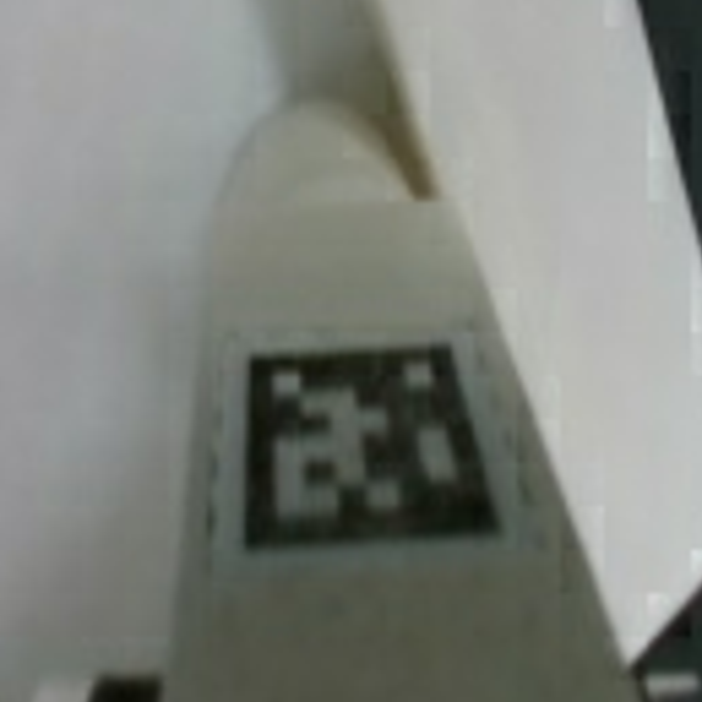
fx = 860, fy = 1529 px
### Give the depth of pixel (672, 263) relative to the camera.
Approximately 11.4 centimetres.

### Distance of pixel (334, 122) from camera < 5 centimetres?
No

### For pixel (160, 503) and pixel (628, 89), whose distance to the camera is larger?
Pixel (160, 503) is farther.

### I'm wondering how far pixel (672, 263) is from pixel (160, 503).
My estimate is 7.9 centimetres.

